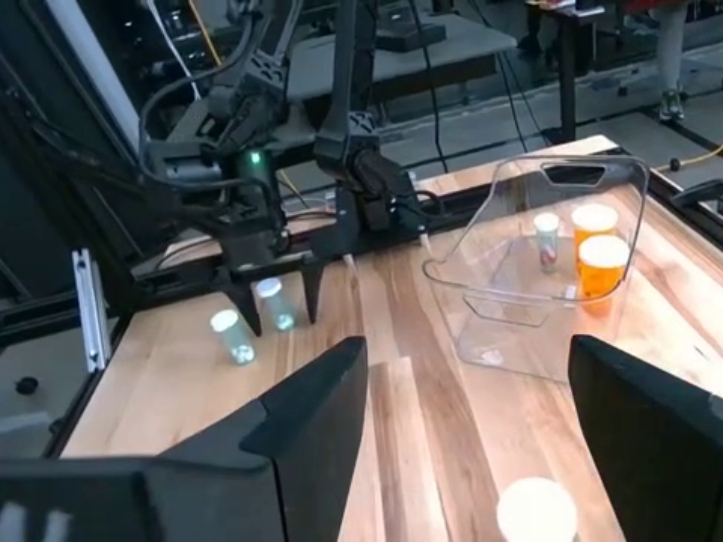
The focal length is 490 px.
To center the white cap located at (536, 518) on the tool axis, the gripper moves 0.051 m right and 0.177 m down.
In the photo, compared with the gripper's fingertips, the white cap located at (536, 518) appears lower.
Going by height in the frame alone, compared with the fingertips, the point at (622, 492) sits lower.
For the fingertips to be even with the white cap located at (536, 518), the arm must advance 0.115 m.
